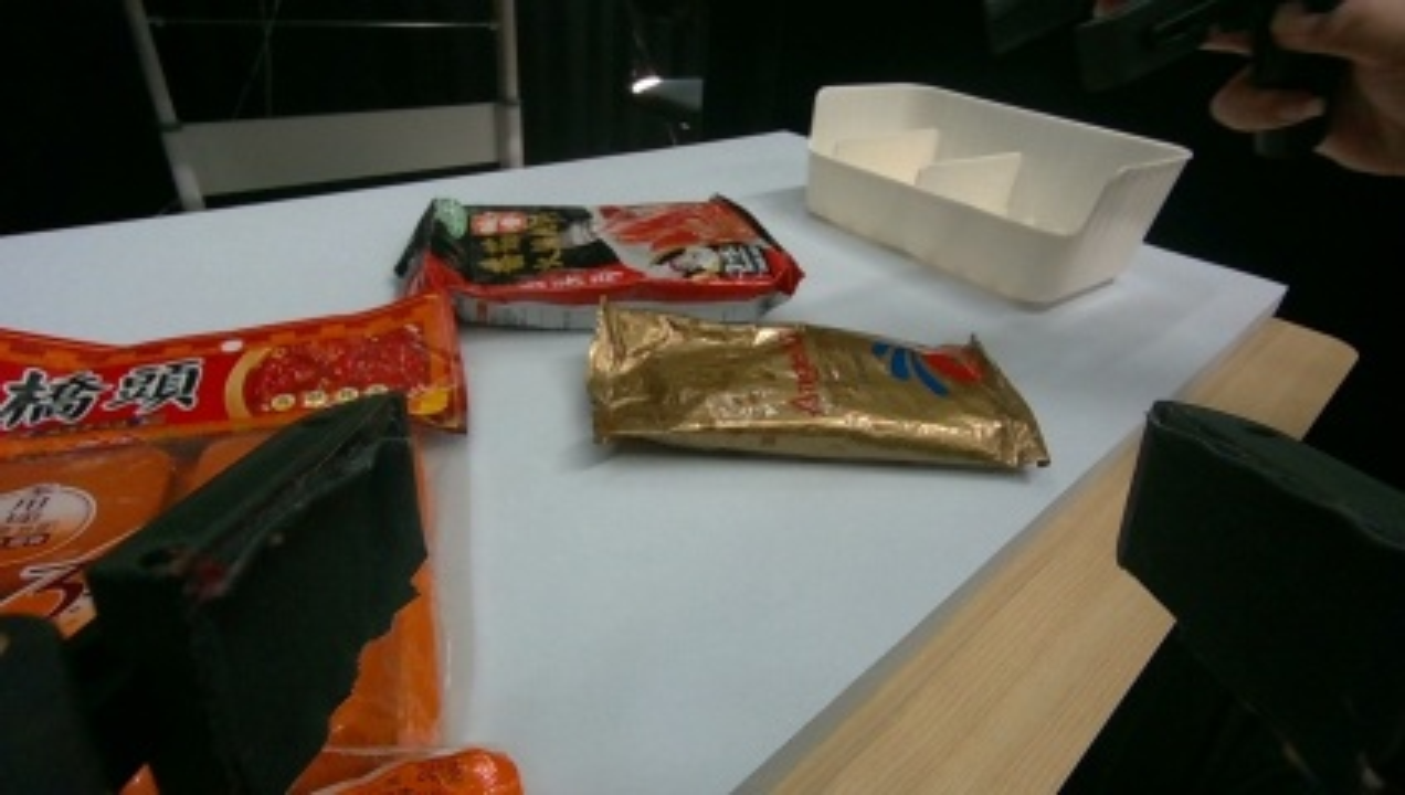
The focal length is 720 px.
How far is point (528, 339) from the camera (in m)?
0.363
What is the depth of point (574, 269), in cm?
39.0
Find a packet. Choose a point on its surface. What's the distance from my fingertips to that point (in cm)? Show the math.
Where the fingertips would meet: pixel (768, 439), depth ≈ 11.2 cm
Packet: pixel (803, 389), depth ≈ 29.8 cm
Ahead = object depth - fingertip depth = 29.8 - 11.2 = 18.6 cm
Right of the fingertips ≈ 3.2 cm
Down from the fingertips ≈ -1.0 cm
Distance = sqrt(ahead^2 + right^2 + down^2) = sqrt(18.6^2 + 3.2^2 + (-1.0)^2) = 18.9 cm
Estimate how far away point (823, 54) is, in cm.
143.1
